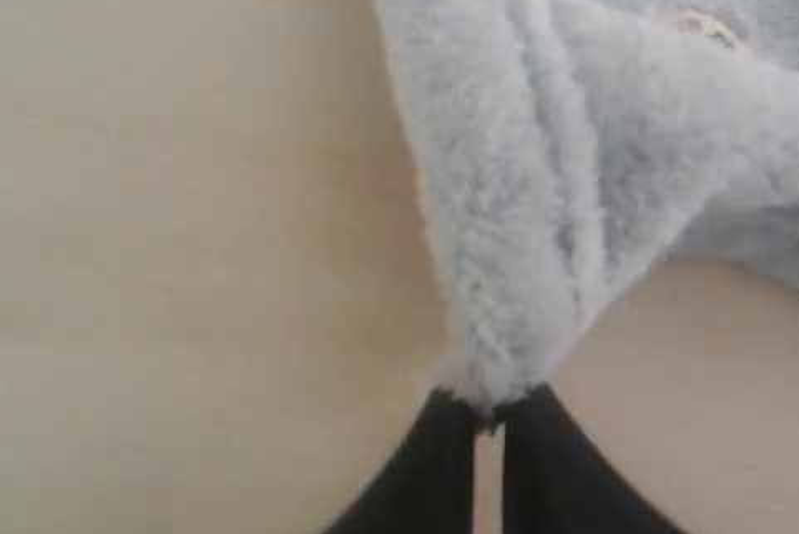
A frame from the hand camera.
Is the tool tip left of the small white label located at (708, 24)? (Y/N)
Y.

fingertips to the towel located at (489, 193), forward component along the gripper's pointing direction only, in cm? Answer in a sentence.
Depth-wise, along the approach, the towel located at (489, 193) lies in front of the fingers by 3.3 centimeters.

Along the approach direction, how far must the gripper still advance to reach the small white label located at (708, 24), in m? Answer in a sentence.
The along-axis distance from the fingertips to the small white label located at (708, 24) works out to 0.064 meters.

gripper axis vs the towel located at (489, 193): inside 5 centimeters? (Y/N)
Y.

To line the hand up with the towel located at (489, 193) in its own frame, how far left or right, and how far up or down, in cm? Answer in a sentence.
The sideways and vertical offset from the gripper's axis to the towel located at (489, 193) is 0.2 centimeters left and 3.4 centimeters up.

